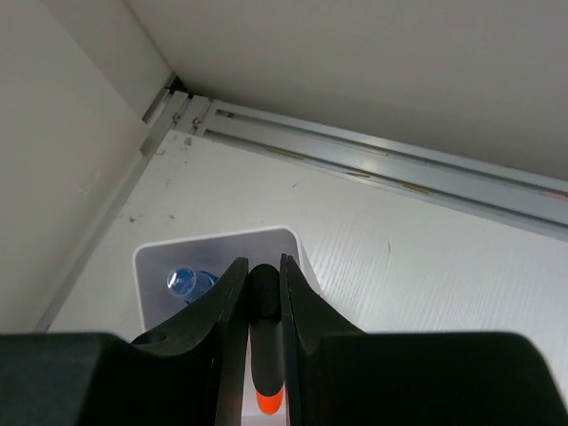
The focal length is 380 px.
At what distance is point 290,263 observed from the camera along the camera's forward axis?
0.449ft

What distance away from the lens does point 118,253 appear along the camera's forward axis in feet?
1.23

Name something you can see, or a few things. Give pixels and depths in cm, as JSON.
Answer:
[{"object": "white divided box", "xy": [211, 241], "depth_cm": 20.5}, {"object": "blue-capped bottle", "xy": [186, 281], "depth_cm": 19.8}, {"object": "metal rail", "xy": [383, 166], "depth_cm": 36.2}]

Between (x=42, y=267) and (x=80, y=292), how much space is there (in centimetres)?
4.2

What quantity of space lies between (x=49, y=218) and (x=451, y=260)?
359 millimetres

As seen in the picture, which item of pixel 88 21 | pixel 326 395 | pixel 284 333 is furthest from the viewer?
pixel 88 21

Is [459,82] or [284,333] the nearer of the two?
[284,333]

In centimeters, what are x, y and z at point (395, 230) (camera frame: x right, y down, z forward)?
(9.5, 1.5, 32.3)

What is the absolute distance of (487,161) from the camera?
34.8 cm

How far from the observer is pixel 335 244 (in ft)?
1.08

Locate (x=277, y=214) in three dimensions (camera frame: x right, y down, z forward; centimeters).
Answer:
(-0.6, 0.1, 35.4)

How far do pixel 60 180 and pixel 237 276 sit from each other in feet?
0.99

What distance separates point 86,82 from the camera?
13.52 inches

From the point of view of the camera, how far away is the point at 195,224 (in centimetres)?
36.8

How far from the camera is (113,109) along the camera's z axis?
38.0 cm

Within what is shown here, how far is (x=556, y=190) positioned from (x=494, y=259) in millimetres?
86

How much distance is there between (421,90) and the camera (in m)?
0.31

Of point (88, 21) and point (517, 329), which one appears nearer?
point (517, 329)
